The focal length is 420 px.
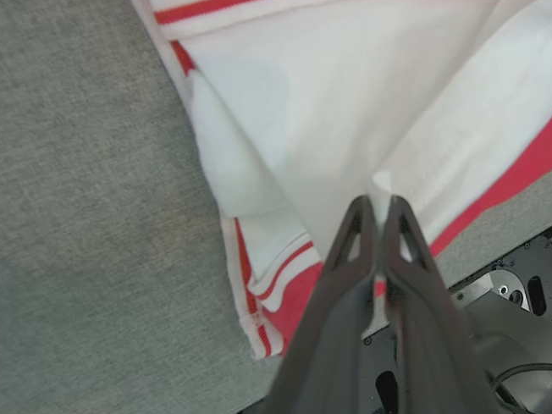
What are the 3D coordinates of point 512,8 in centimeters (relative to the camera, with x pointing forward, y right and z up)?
(13.1, 8.3, 7.1)

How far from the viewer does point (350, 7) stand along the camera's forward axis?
0.442 ft

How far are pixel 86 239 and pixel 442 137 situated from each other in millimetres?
118

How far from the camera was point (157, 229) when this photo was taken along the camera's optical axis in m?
0.152

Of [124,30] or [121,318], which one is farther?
[121,318]

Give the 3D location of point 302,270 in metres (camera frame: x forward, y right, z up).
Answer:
(0.164, 0.011, -0.024)

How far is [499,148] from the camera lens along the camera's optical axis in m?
0.128

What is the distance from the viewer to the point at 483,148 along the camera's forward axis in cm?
12.6

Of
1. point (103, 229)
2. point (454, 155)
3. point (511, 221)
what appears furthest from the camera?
point (511, 221)

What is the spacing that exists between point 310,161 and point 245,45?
4.1 centimetres

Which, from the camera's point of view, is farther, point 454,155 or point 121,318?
point 121,318

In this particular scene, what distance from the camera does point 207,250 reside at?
6.28 inches

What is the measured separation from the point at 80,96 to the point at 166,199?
1.57 inches

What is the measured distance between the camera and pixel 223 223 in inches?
6.09

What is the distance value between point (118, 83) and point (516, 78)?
0.129 m

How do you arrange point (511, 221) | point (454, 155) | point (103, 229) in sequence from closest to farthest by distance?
1. point (454, 155)
2. point (103, 229)
3. point (511, 221)

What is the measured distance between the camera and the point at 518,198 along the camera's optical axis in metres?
0.194

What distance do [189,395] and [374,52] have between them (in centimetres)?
15.1

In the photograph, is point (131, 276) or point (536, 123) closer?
point (536, 123)

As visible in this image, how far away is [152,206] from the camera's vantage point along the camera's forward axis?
15.0 cm

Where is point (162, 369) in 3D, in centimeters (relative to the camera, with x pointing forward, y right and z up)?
(17.1, -4.1, -6.1)

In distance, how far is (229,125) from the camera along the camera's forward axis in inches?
5.39
